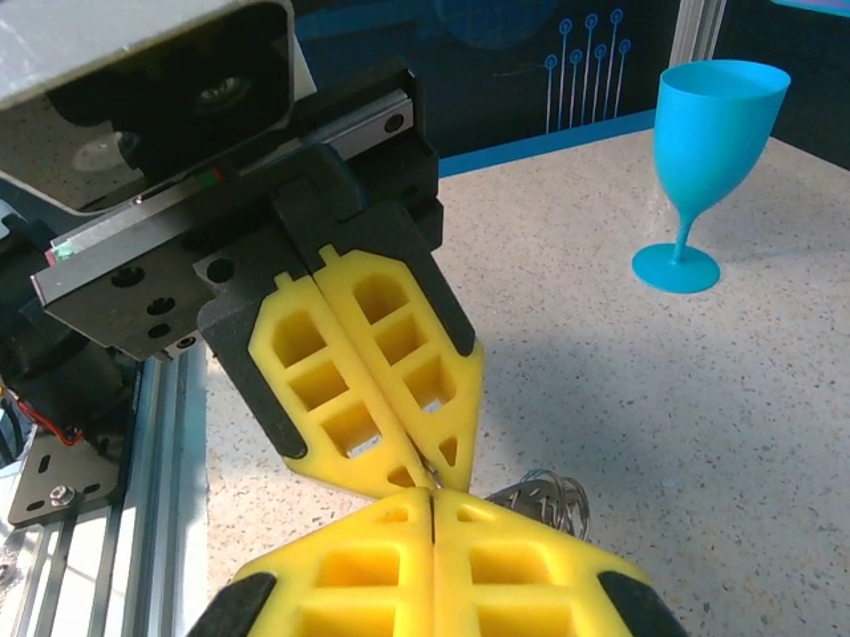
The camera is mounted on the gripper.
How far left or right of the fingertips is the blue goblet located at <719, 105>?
190 mm to the right
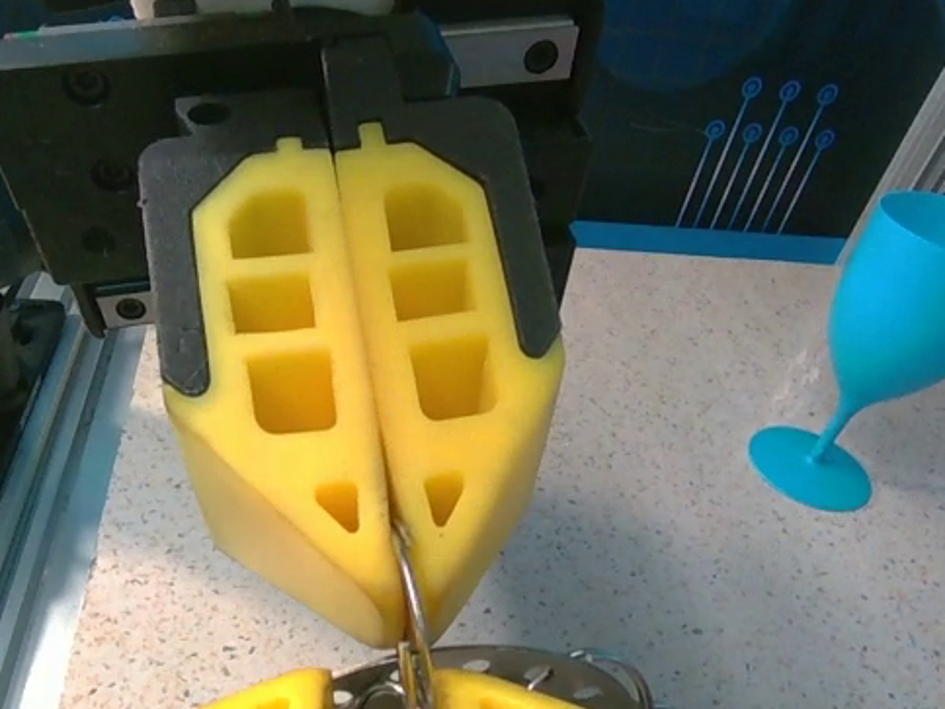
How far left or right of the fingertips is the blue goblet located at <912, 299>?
259 mm to the right
